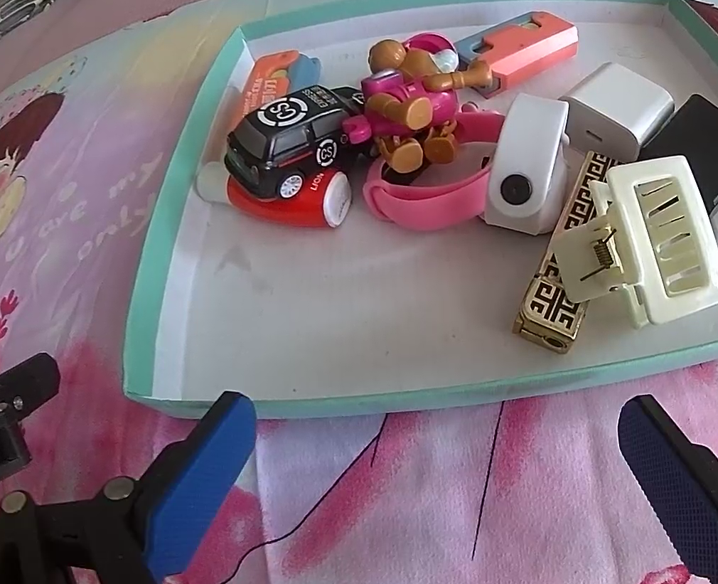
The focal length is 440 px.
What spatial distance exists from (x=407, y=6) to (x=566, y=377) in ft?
0.766

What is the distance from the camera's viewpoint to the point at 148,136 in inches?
10.09

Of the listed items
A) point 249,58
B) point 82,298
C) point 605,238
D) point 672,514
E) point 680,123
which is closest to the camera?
point 672,514

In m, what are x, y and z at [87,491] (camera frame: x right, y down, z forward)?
(-0.123, 0.087, 0.151)

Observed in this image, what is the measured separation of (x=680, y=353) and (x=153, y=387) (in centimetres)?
18.0

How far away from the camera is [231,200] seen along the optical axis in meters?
0.189

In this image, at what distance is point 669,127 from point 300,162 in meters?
0.148

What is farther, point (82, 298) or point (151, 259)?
point (82, 298)

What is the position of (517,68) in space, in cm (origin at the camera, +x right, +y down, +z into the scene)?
(7.4, -10.9, 18.2)

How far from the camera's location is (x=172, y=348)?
0.169 m

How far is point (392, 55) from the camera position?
0.163 metres

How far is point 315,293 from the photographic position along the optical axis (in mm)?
171

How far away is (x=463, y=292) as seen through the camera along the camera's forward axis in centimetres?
15.6

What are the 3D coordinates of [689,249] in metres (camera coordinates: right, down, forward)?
(0.101, -0.012, 0.106)

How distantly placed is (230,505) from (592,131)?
0.204 meters

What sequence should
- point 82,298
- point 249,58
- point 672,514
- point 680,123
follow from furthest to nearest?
point 249,58, point 82,298, point 680,123, point 672,514

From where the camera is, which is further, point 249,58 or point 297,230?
point 249,58

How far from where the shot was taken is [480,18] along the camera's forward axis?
0.227 metres

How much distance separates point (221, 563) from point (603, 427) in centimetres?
14.1

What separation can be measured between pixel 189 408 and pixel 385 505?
7.1 cm

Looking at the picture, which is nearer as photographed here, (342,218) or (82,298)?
(342,218)

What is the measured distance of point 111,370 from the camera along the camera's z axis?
180 millimetres

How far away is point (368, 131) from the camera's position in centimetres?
15.1
